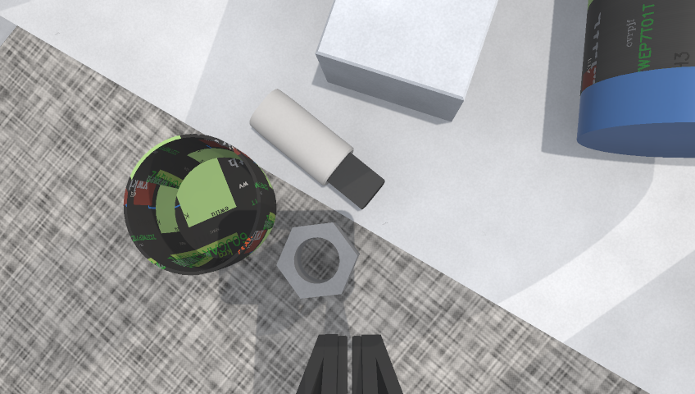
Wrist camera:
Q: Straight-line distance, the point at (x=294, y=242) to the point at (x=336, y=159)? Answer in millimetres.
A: 34
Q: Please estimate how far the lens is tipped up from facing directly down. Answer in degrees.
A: 6
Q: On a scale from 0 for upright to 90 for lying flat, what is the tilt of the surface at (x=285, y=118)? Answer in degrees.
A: 89
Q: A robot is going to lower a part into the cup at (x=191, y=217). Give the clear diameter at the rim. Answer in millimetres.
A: 44
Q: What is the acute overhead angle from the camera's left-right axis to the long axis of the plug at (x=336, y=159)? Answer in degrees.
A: 39
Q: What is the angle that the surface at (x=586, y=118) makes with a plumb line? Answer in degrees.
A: 3
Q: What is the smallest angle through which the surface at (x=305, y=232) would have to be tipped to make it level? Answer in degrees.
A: 0
